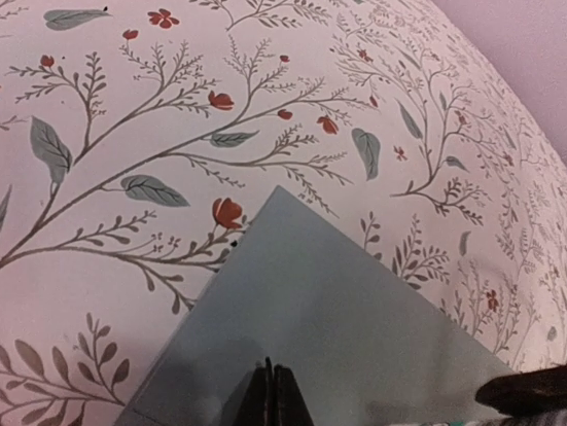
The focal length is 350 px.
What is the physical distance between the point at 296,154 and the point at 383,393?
4.05 inches

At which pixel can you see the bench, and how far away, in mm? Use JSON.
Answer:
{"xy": [151, 115], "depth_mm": 123}

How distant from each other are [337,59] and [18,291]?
0.678 feet

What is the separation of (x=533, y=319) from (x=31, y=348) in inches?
10.71

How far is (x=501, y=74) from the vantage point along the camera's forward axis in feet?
1.633

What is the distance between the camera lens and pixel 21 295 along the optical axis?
7.6cm

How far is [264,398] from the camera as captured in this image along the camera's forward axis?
0.252ft

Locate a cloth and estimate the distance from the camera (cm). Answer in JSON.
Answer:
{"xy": [100, 271], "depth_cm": 9.1}

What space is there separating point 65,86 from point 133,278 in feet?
0.258

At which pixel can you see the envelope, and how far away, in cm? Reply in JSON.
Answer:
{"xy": [335, 312], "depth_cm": 12.3}

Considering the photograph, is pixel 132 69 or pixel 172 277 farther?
pixel 132 69

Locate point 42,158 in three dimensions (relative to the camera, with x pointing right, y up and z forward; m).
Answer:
(-0.079, 0.017, 0.095)

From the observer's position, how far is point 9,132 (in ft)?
0.302

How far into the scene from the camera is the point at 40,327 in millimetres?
76

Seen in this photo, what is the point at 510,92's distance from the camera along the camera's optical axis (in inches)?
17.33

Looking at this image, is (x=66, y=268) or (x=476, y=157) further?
(x=476, y=157)

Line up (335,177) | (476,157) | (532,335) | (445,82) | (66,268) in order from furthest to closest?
(445,82) > (476,157) > (532,335) > (335,177) > (66,268)

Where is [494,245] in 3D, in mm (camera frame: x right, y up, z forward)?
(139, -22, 202)

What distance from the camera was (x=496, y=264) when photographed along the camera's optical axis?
0.635ft

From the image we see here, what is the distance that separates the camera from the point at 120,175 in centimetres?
10.7
